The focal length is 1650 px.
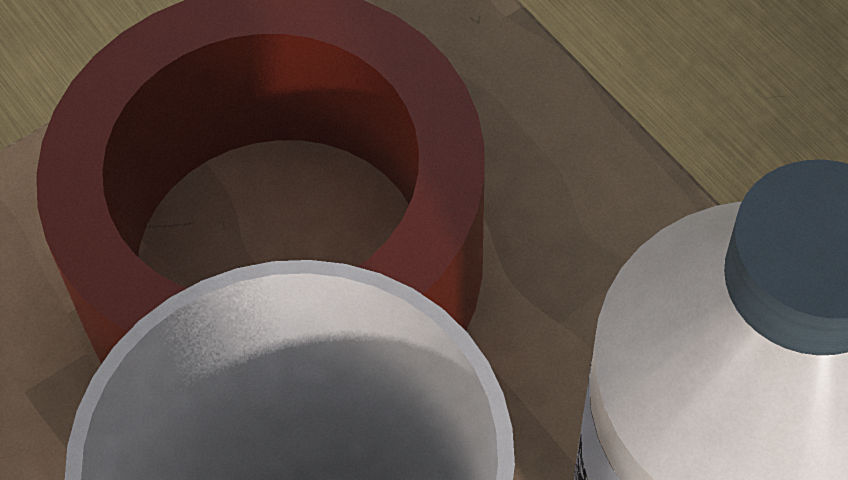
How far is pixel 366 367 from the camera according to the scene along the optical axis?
34.0 cm

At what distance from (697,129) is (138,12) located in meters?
0.436

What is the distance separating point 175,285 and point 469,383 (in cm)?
9.5

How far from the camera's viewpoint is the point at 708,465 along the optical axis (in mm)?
288

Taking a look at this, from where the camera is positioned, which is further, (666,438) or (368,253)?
(368,253)

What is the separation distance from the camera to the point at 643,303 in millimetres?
301

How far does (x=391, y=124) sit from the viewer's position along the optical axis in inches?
16.65

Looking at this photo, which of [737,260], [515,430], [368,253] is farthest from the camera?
[368,253]

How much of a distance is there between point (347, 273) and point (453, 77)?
103mm

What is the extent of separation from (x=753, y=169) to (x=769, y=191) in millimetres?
936

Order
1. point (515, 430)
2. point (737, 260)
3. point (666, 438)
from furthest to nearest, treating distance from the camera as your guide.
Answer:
point (515, 430) > point (666, 438) > point (737, 260)

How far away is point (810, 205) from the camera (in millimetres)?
271

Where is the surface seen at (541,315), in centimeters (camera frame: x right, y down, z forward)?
(3.0, 2.0, 42.7)

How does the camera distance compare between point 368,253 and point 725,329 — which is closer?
point 725,329

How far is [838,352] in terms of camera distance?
27.1cm

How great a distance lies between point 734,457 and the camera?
0.938ft

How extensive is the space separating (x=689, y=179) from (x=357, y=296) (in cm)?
15.5

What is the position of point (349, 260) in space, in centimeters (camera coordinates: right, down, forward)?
(-2.0, 0.5, 43.7)

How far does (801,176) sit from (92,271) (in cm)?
17.7

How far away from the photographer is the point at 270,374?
0.345 metres

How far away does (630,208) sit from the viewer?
44.3cm

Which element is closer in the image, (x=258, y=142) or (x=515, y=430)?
(x=515, y=430)

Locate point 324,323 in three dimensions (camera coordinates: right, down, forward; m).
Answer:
(-0.020, 0.017, 0.331)
